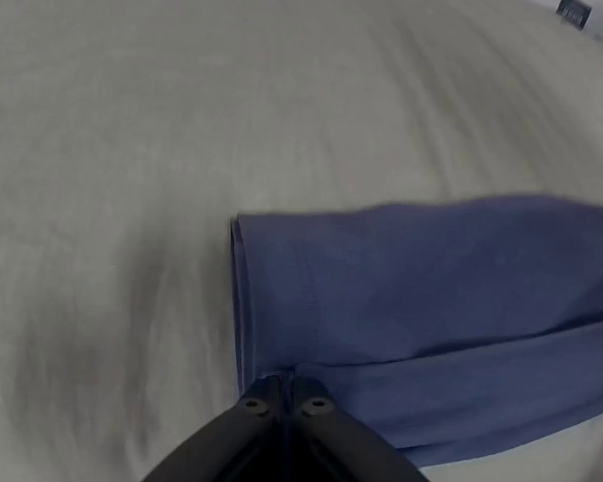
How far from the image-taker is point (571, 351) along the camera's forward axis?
0.484 feet

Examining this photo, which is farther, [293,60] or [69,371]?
[293,60]

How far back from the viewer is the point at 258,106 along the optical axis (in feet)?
0.659

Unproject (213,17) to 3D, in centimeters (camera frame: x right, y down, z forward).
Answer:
(-7.4, -19.2, 26.0)

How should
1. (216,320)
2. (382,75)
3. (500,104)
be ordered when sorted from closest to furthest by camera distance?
(216,320)
(382,75)
(500,104)

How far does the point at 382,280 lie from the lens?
15.4cm

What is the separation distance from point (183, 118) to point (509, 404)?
8.71 inches

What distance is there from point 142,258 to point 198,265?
2.4cm

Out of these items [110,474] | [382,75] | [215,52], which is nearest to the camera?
[110,474]

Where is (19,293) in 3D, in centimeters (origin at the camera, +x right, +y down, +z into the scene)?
(-11.5, 2.3, 11.4)

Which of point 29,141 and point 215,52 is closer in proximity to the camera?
point 29,141

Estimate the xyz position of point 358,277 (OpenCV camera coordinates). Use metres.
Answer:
(0.025, 0.016, 0.151)

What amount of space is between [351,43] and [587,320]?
0.899ft

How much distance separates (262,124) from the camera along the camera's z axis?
0.193 m

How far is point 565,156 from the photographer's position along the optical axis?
0.861 ft

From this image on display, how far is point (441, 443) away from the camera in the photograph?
0.416ft

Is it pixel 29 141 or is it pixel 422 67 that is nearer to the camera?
pixel 29 141

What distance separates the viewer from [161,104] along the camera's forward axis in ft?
0.615

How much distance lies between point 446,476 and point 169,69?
0.275 meters

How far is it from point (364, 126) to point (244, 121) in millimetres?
74

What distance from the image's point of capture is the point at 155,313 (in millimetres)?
126

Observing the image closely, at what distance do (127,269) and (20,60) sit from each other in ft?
0.717

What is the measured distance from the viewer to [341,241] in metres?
0.158
